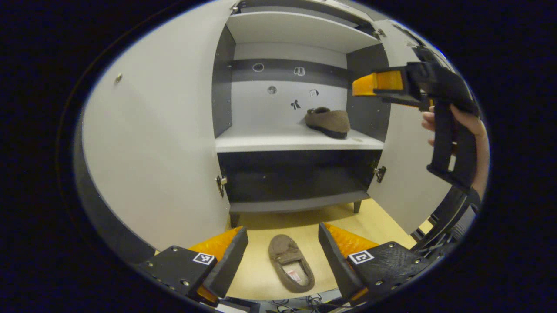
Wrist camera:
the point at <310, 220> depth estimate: 0.40 meters
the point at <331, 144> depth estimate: 0.31 meters
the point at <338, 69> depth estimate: 0.43 meters
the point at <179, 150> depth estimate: 0.15 meters
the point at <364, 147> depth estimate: 0.31 meters
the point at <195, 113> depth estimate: 0.18 meters
